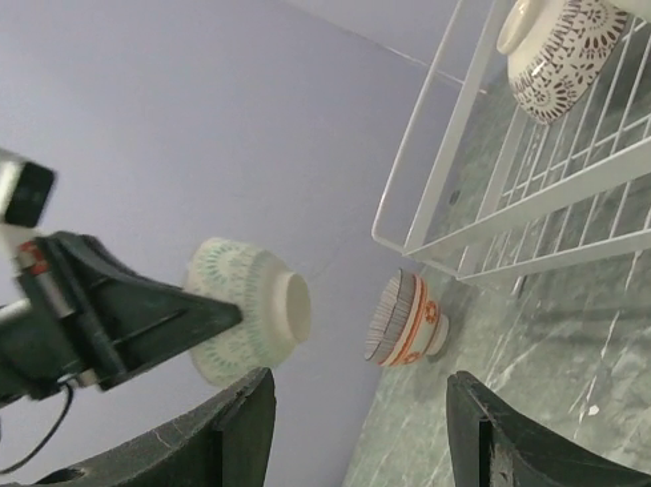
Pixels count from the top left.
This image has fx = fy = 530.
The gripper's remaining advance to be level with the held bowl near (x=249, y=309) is 6 inches.
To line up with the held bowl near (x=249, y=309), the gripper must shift left.
